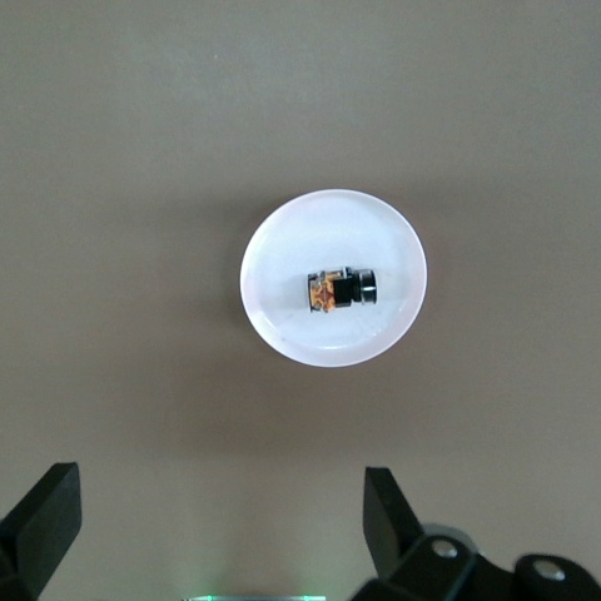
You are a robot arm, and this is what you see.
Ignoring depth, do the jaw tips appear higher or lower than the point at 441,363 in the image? lower
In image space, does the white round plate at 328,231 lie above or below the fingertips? above
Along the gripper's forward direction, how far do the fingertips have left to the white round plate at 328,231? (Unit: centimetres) 32.6
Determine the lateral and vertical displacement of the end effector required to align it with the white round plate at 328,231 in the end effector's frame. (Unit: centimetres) 8.3 right, 9.3 up
